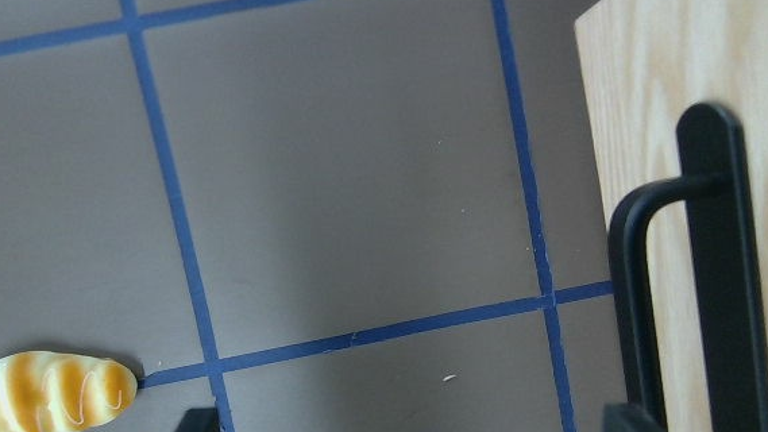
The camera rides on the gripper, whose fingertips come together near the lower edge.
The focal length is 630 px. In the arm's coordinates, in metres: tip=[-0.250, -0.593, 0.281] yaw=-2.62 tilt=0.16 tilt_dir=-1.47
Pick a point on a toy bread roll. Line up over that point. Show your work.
Toy bread roll: pixel (30, 400)
Spot straight below the gripper: (365, 301)
Offset right in the picture ≈ -0.214 m
Offset up in the picture ≈ -0.055 m
Picture right, in the arm's axes = (cos(yaw), sin(yaw)) = (cos(-2.62), sin(-2.62)) = (-0.867, -0.498)
Picture up, in the arm's axes = (-sin(yaw), cos(yaw)) = (0.498, -0.867)
Move = offset right · picture right + offset up · picture up = -0.214 · (-0.867, -0.498) + (-0.055) · (0.498, -0.867) = (0.158, 0.154) m
Goal = tip + move = (-0.250, -0.593) + (0.158, 0.154) = (-0.092, -0.439) m
Length of the move = √(0.158² + 0.154²) = 0.221 m
Lined up before the move (within 0.02 m)? 0.221 ≥ 0.02, so no
